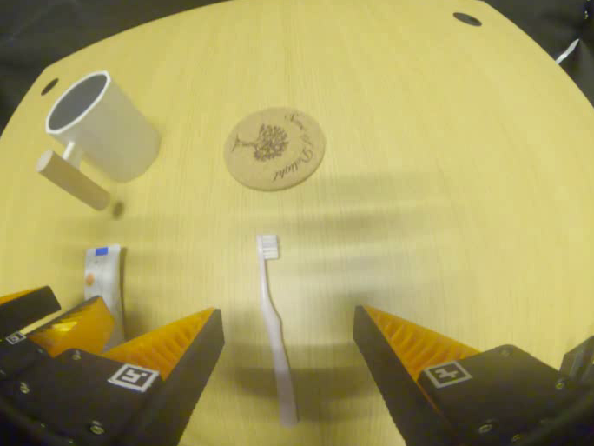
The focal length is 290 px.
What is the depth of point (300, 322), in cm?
20.6
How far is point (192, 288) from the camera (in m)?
0.226
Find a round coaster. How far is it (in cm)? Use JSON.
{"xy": [277, 141], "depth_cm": 27.5}
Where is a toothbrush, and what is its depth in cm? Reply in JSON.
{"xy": [266, 241], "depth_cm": 23.4}
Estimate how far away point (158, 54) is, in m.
0.398
